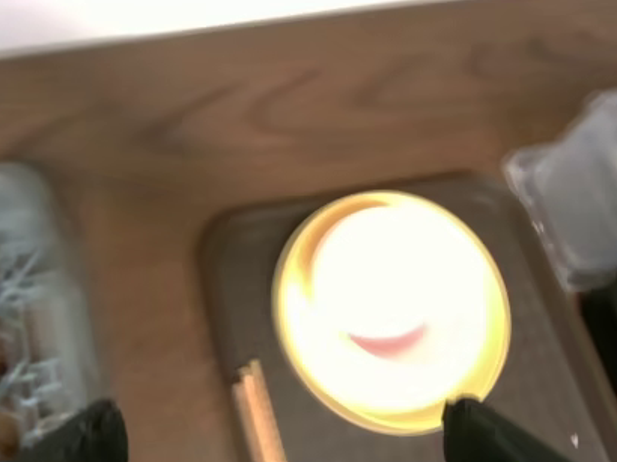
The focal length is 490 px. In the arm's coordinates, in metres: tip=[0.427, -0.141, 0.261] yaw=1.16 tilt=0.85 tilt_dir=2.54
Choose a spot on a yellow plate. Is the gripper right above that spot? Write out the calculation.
Yellow plate: at (294, 304)
Going straight down, the gripper lands at: (196, 435)
Gap right in the picture ≈ 0.065 m
Gap up in the picture ≈ 0.094 m
Picture right, in the arm's axes = (cos(yaw), sin(yaw)) = (cos(1.16), sin(1.16)) = (0.399, 0.917)
Picture up, in the arm's axes = (-sin(yaw), cos(yaw)) = (-0.917, 0.399)
Move = gap right · picture right + gap up · picture up = 0.065 · (0.399, 0.917) + 0.094 · (-0.917, 0.399) = (-0.060, 0.097) m
Target = tip + move = (0.427, -0.141) + (-0.060, 0.097) = (0.367, -0.044) m
Distance to move = √((-0.060)² + 0.097²) = 0.114 m
Lined up (within 0.02 m)? 0.114 ≥ 0.02, so no
